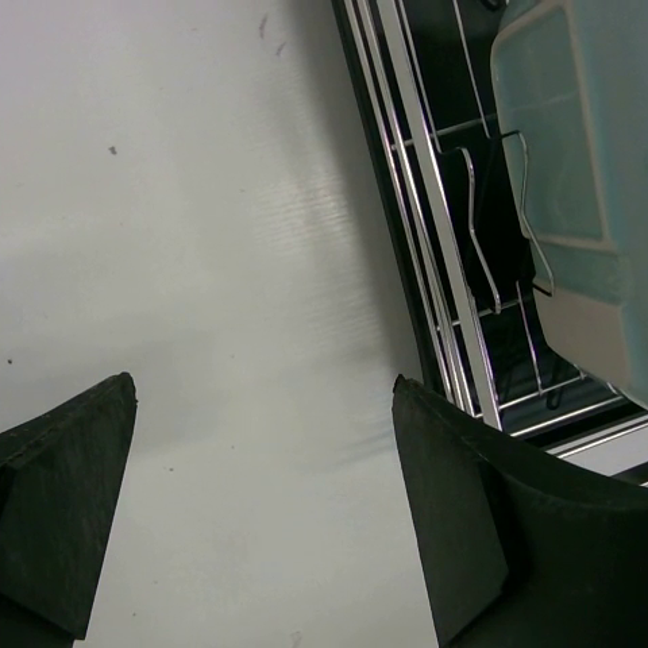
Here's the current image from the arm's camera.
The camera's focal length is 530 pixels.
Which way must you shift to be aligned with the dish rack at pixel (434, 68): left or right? right
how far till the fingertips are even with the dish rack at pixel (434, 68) around 8.4 in
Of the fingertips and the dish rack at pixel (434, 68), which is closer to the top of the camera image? the dish rack at pixel (434, 68)
